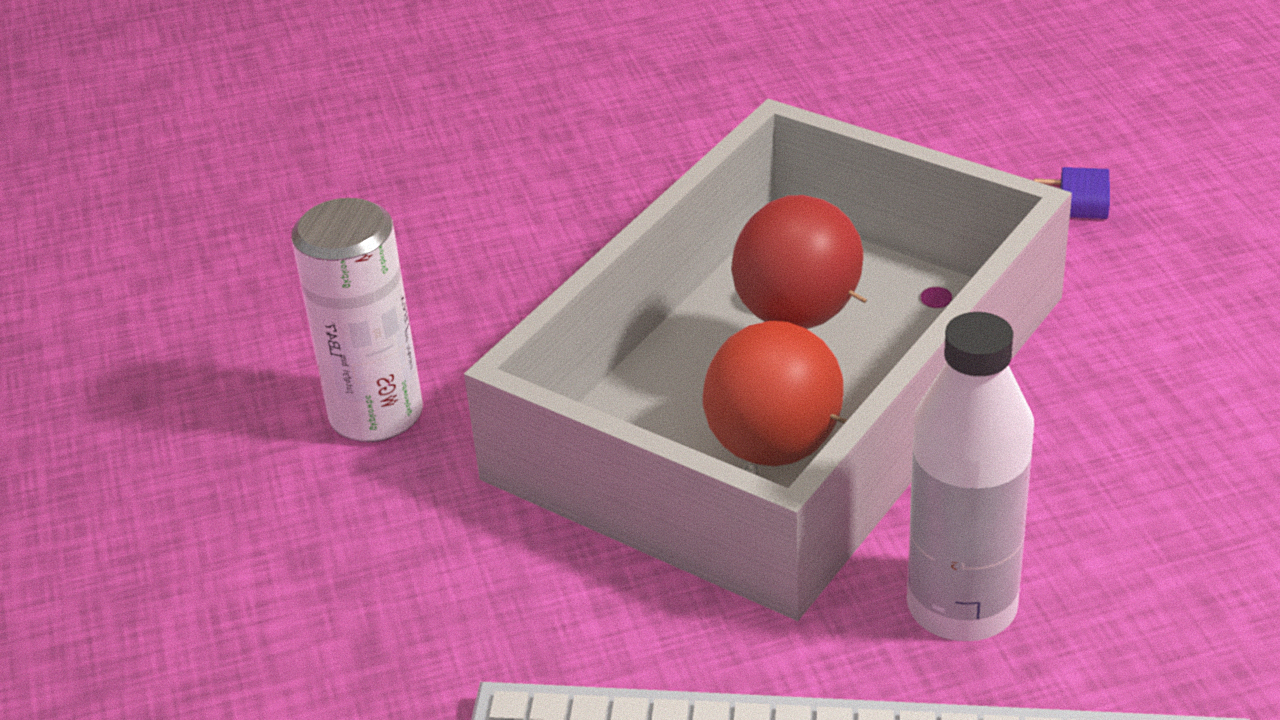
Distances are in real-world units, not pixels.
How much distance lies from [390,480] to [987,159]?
1.490ft

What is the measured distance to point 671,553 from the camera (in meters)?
1.04

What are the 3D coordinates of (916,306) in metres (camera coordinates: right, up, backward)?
(0.161, 0.031, -1.192)

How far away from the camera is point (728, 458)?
3.611ft

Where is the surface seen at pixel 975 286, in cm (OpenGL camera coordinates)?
(17.9, 3.9, -108.7)

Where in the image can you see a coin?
(936,297)

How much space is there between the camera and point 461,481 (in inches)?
43.43

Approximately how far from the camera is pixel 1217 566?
102.3 cm

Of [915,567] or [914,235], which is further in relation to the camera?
[914,235]

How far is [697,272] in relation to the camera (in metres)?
1.21

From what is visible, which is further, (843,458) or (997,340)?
(843,458)

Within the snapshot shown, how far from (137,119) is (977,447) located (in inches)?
28.55

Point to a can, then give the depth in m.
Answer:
(358, 318), 1.071 m

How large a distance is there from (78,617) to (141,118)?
47.2 cm

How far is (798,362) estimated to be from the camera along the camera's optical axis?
104.8 centimetres

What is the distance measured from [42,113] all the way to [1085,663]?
0.83 metres

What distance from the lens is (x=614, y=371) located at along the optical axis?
1.16 meters

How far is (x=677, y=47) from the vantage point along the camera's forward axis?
143.5 centimetres

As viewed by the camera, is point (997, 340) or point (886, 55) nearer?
point (997, 340)
